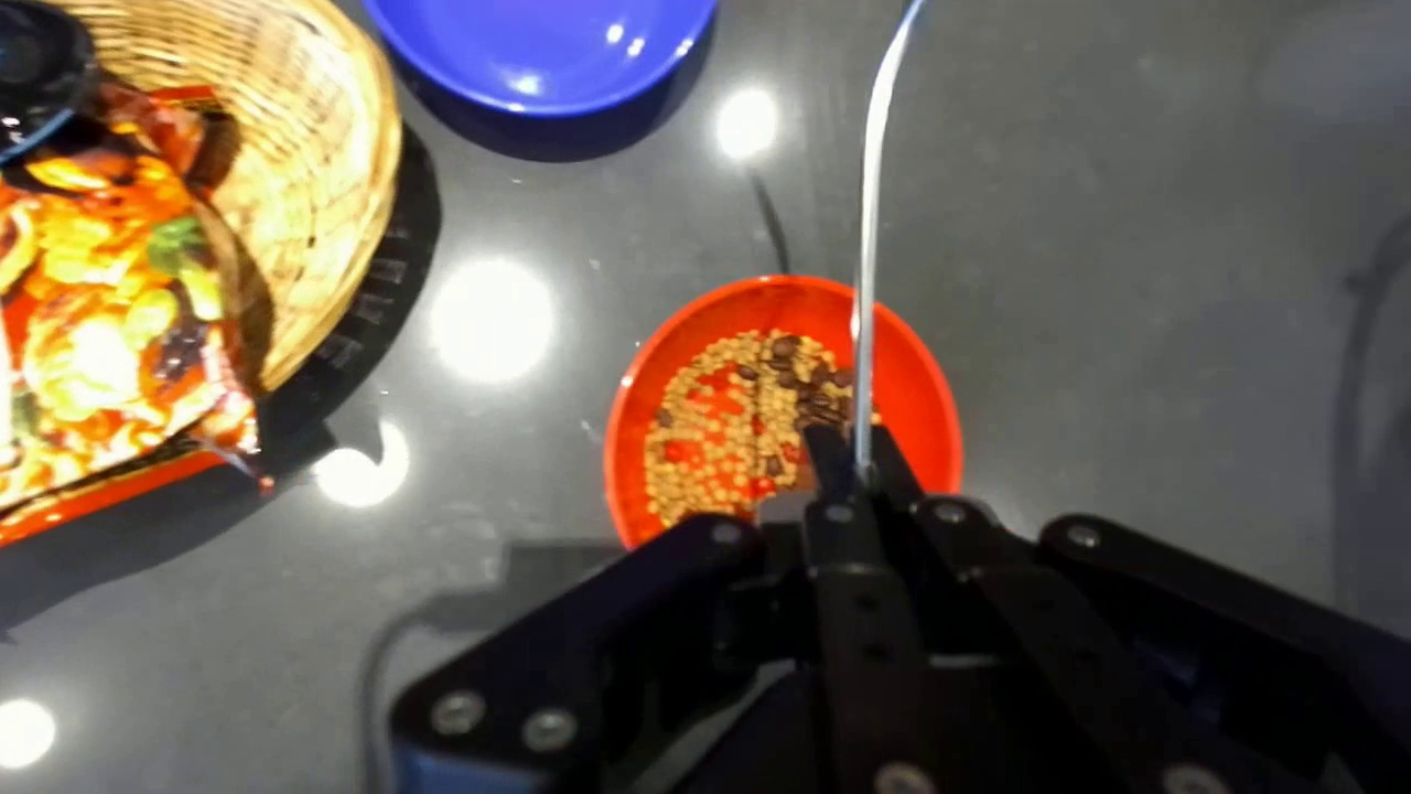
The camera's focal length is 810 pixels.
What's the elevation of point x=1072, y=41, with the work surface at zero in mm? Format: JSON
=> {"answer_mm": 0}
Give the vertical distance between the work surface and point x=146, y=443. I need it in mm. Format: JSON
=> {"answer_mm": 95}
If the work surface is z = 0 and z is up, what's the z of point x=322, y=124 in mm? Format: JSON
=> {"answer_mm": 40}
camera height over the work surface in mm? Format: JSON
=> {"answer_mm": 348}
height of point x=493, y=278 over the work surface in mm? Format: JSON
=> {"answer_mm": 0}
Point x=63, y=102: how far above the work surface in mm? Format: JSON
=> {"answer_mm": 78}
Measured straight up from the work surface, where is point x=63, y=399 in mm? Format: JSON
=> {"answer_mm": 90}
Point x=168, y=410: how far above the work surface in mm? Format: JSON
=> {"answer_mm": 92}
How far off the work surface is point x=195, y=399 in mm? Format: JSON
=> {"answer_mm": 91}
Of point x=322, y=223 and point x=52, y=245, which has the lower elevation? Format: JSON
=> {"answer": "point x=322, y=223"}
